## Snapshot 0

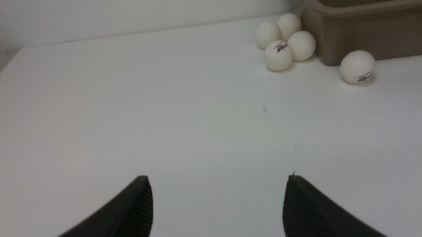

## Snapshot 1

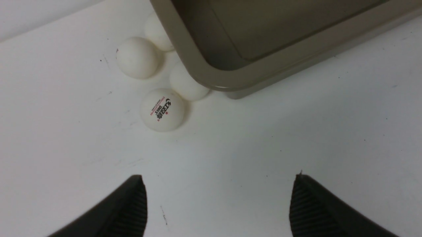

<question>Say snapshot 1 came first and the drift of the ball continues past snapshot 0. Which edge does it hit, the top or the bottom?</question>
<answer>The top</answer>
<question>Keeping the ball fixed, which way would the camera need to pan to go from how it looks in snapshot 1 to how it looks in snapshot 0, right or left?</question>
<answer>Left</answer>
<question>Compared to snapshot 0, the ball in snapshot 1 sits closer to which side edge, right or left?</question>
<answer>Left</answer>
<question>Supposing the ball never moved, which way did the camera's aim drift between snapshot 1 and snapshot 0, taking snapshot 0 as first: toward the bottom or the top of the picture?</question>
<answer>The top</answer>
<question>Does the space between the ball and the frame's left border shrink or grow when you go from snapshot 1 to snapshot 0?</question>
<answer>Grow</answer>
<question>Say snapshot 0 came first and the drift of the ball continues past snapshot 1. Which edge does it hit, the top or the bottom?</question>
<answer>The bottom</answer>
